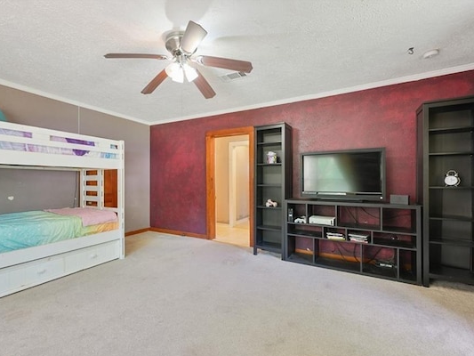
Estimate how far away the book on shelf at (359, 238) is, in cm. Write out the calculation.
Edge pixels: (348, 237), (368, 238)
Actual span: about 26.0 cm
Span in pixels = sqrt((368 - 348)^2 + (238 - 237)^2) = 20 px
Focal length: about 230 px
Distance = focal length * actual span / span in pixels = 230 * 26.0 / 20 = 299.0 cm
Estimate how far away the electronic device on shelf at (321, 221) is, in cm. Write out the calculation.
Edge pixels: (307, 219), (335, 221)
Actual span: about 37.1 cm
Span in pixels = sqrt((335 - 307)^2 + (221 - 219)^2) = 28 px
Distance = focal length * actual span / span in pixels = 230 * 37.1 / 28 = 304.8 cm
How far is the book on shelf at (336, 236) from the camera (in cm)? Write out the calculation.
Edge pixels: (325, 235), (345, 237)
Actual span: about 25.5 cm
Span in pixels = sqrt((345 - 325)^2 + (237 - 235)^2) = 20 px
Distance = focal length * actual span / span in pixels = 230 * 25.5 / 20 = 293.2 cm
